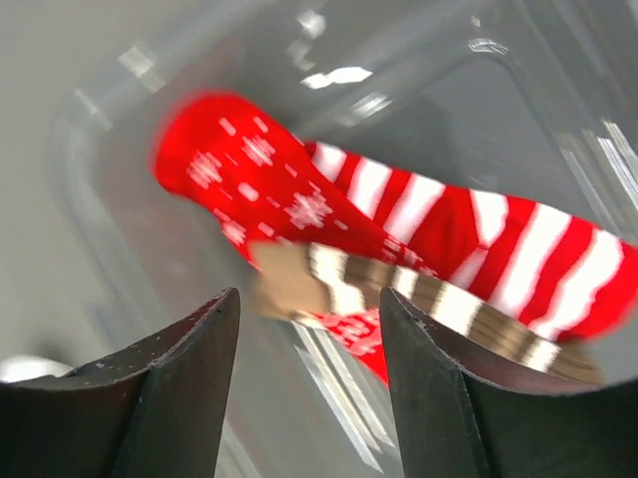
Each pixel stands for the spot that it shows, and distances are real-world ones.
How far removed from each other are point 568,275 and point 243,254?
18.7 cm

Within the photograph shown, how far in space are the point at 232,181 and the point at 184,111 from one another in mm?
47

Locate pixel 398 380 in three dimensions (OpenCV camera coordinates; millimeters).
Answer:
(24, 41, 116)

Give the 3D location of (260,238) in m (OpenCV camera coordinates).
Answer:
(-0.035, -0.002, 0.237)

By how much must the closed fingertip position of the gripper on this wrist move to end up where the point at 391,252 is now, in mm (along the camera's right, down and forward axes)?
(45, -14, 77)

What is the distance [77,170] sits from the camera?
27.8 centimetres

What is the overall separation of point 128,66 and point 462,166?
234 millimetres

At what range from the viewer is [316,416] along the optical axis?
10.68 inches

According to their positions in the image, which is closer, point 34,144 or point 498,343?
point 498,343

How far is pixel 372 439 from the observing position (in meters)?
0.267

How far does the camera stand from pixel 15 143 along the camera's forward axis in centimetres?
28.2

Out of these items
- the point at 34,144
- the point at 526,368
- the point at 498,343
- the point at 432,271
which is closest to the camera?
the point at 526,368

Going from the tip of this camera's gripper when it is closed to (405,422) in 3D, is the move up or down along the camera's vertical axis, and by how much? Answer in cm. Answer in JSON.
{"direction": "down", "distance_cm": 3.0}

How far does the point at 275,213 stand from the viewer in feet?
0.765

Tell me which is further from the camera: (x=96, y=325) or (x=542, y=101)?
(x=96, y=325)

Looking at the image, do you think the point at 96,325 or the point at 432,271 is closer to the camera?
the point at 432,271

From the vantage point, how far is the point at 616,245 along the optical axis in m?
0.203

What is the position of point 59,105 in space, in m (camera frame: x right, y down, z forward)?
(-0.185, -0.098, 0.275)

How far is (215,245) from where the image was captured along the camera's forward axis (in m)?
0.269

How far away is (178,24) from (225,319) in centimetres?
22.6

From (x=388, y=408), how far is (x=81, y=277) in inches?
9.44

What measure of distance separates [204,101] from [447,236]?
0.516 feet

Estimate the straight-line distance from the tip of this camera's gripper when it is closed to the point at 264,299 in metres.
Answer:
0.109

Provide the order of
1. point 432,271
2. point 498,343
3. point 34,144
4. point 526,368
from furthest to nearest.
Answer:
1. point 34,144
2. point 432,271
3. point 498,343
4. point 526,368

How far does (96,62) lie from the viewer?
0.880ft

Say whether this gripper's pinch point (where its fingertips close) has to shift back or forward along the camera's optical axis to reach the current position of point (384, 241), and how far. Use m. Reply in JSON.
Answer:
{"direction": "forward", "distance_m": 0.077}

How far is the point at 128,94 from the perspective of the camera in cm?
26.8
